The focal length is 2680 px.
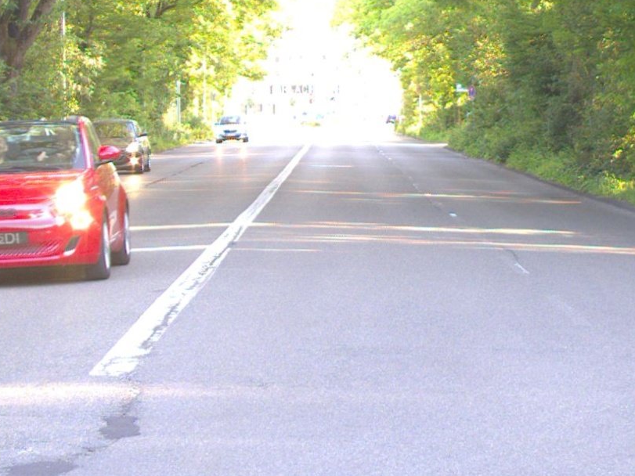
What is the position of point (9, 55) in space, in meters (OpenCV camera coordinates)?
(-8.09, -4.74, 70.44)

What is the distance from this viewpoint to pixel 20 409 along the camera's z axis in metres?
13.7

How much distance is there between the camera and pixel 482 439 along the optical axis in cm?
1249

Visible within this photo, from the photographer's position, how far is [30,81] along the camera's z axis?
231ft

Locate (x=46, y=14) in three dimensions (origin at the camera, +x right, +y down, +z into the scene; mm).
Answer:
(-7204, -5917, 71377)

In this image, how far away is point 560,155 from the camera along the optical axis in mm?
67693

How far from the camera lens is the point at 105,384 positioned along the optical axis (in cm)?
1486

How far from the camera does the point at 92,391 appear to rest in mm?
14373

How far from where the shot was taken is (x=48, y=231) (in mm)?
24136

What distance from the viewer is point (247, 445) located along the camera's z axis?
39.9 ft

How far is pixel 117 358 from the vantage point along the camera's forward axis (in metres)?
16.4
